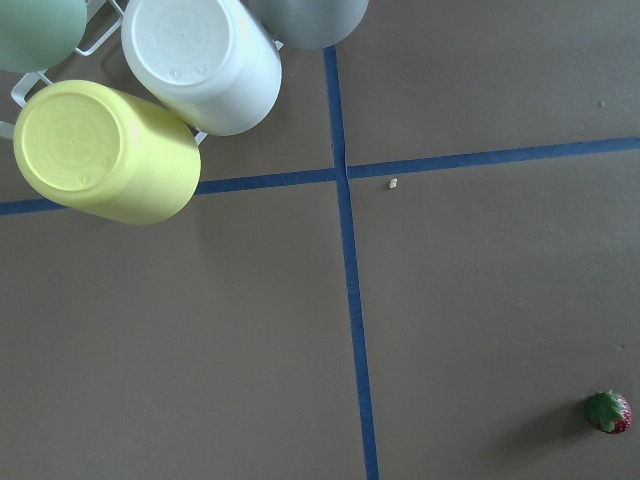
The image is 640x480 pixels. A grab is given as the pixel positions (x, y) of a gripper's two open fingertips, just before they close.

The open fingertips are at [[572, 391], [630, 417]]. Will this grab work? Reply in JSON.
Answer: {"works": true}

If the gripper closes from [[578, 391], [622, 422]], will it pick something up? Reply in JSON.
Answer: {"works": true}

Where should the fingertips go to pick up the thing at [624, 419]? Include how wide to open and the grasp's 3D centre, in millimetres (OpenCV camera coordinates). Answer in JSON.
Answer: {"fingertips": [[564, 390], [632, 427]], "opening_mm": 62, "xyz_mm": [216, 129, 359]}

